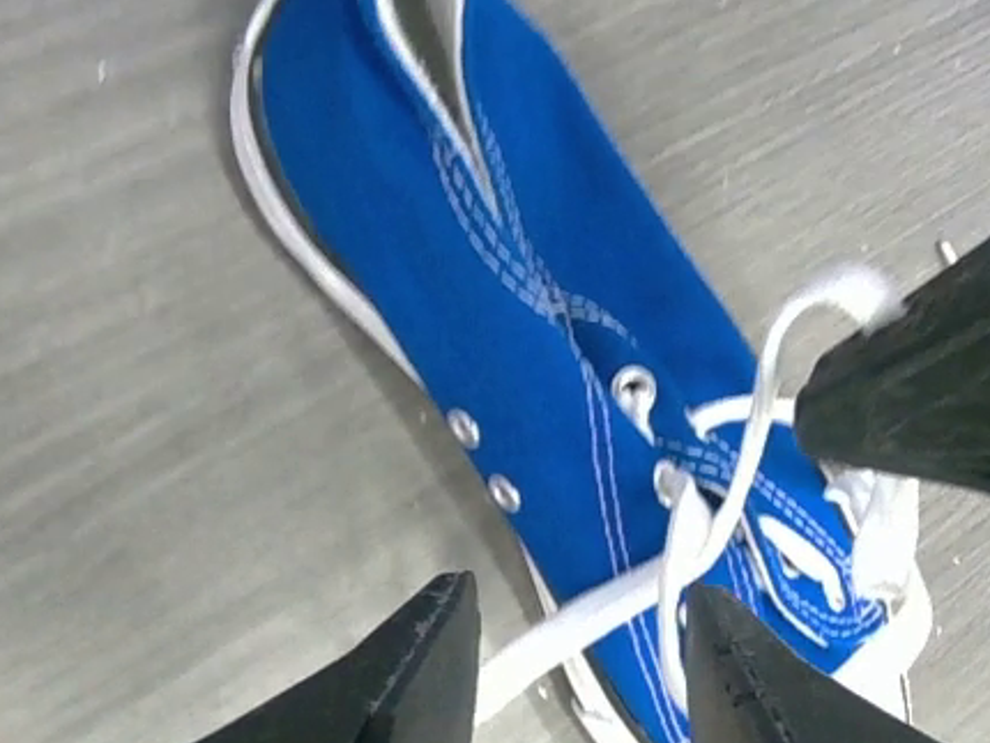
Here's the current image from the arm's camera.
Laterally, the blue shoe lies away from the gripper tips by 20 millimeters left.
The axial distance from the jaws to the blue shoe is 64 millimeters.
